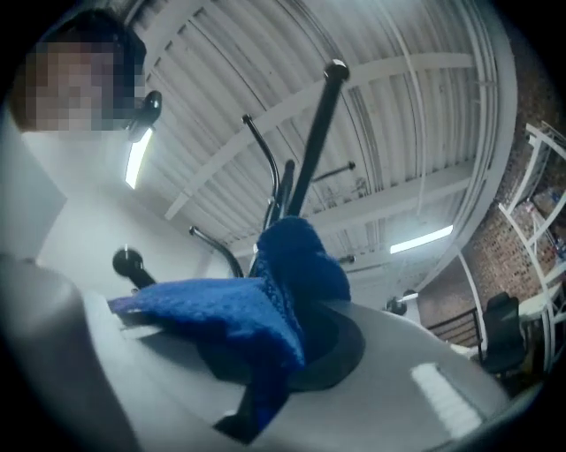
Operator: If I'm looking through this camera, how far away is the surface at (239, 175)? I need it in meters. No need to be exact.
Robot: Maybe 1.82 m.
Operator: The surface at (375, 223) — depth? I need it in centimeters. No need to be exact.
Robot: 228 cm from the camera.
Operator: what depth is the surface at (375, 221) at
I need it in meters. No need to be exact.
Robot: Maybe 2.24 m.
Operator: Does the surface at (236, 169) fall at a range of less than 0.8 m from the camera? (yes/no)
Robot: No
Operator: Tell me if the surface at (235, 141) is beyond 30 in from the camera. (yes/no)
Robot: Yes
